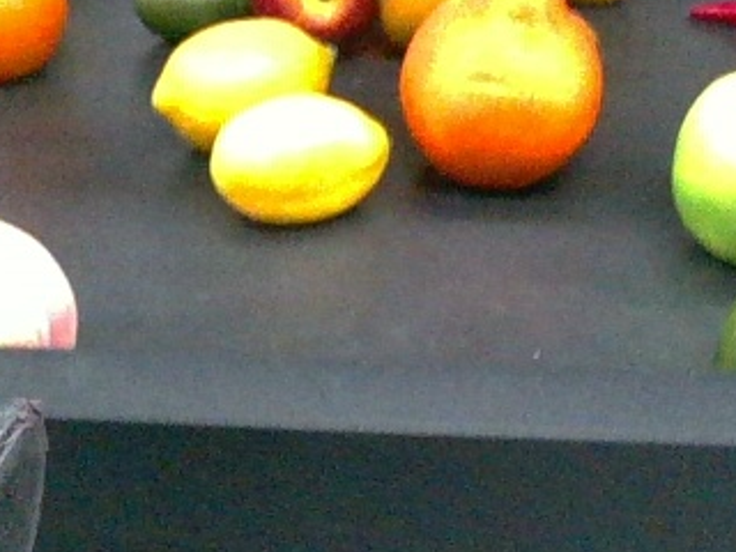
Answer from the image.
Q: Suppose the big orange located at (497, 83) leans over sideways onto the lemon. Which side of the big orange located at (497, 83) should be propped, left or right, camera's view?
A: left
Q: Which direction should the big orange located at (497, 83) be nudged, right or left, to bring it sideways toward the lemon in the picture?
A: left
